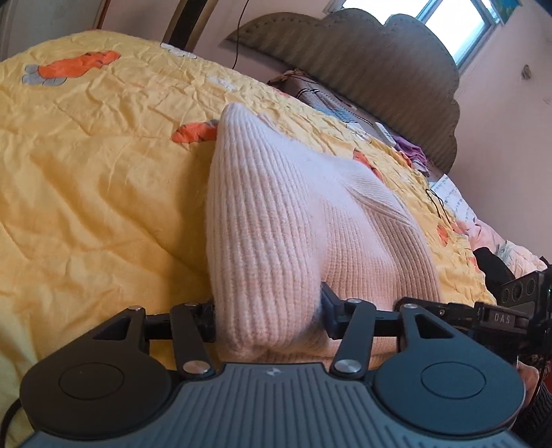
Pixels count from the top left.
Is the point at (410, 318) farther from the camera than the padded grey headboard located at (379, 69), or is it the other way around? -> The padded grey headboard located at (379, 69)
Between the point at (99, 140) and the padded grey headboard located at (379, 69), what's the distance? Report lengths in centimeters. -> Approximately 156.2 centimeters
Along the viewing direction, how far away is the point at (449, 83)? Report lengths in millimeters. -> Approximately 1284 millimeters
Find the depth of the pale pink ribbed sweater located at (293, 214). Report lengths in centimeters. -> Approximately 12.7 centimeters
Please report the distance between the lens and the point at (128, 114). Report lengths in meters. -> Approximately 0.233 meters
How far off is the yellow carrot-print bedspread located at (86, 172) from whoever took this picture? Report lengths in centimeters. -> Approximately 15.9 centimeters
